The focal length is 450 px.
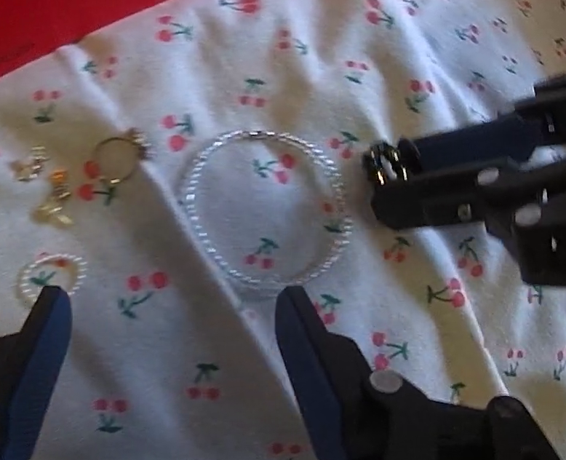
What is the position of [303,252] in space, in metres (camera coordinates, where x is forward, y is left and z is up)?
(0.163, -0.008, -0.008)

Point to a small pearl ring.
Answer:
(52, 273)

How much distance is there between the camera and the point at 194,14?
0.167 metres

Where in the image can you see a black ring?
(386, 164)

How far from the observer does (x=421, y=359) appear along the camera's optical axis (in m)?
0.165

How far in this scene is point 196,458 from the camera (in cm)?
13.3

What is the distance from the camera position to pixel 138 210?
0.478 feet

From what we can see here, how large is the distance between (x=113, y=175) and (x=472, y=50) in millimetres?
199

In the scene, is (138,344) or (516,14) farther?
(516,14)

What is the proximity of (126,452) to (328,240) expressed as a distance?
102 millimetres

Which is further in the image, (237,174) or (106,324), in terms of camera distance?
(237,174)

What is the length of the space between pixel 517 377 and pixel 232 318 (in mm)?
138

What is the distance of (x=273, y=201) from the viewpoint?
0.164 meters

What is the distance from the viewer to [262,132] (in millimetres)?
168

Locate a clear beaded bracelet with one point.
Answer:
[266,211]

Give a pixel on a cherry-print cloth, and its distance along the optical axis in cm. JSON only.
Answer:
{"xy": [262, 455], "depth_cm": 13.9}

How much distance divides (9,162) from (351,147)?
13.0 centimetres

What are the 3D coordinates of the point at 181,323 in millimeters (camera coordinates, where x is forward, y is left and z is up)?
(141, 32, -31)

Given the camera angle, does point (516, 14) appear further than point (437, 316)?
Yes

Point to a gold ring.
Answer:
(117, 156)

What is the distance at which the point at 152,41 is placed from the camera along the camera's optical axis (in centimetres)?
15.8

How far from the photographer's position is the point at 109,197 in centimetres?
14.4
